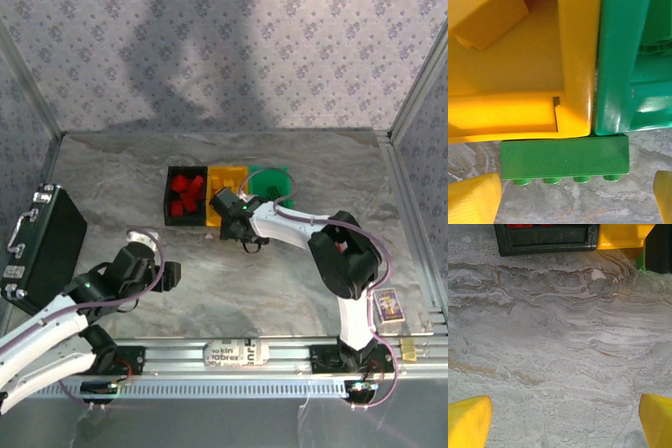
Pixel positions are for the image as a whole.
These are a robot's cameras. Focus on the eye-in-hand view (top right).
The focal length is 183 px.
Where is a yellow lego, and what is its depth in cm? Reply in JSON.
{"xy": [482, 21], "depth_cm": 9.1}
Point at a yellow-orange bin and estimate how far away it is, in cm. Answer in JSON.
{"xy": [575, 70], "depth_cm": 5.6}
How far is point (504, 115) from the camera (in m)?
0.075
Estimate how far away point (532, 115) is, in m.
0.075
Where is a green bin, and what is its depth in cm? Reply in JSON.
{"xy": [617, 70], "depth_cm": 5.6}
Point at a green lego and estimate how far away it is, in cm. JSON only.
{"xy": [565, 157], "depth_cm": 8.9}
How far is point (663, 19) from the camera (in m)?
0.064
